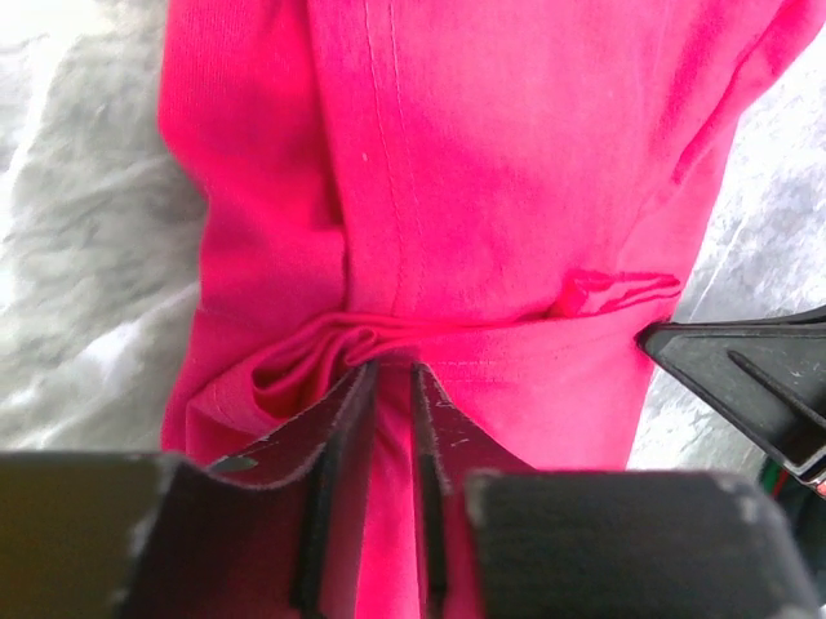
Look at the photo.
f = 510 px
1. Could you work out how far sideways the hand must move to line up with the cloth at (469, 187) in cm? Digits only. Positive means left.
-2.2
2. How far does the hand have to reach forward to get level with the cloth at (469, 187) in cm? Digits only.
3.6
